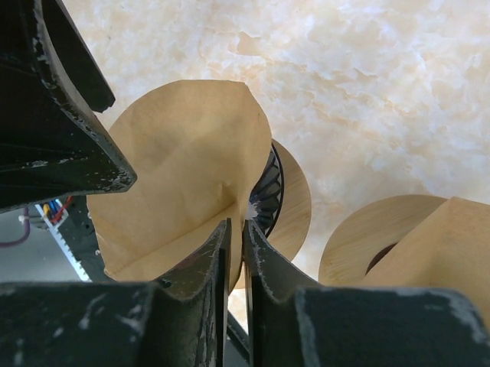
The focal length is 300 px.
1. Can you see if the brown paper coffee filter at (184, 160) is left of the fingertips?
Yes.
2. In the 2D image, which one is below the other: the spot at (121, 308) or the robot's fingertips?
In the 2D image, the spot at (121, 308) is below the robot's fingertips.
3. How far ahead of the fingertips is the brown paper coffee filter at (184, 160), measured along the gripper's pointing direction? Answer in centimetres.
4.5 cm from the fingertips.
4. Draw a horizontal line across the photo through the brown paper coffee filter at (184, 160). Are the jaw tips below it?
Yes.
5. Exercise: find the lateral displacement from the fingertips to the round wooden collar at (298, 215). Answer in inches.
It's 1.6 in right.
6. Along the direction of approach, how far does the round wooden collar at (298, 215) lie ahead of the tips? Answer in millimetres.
I'd say 37 mm.
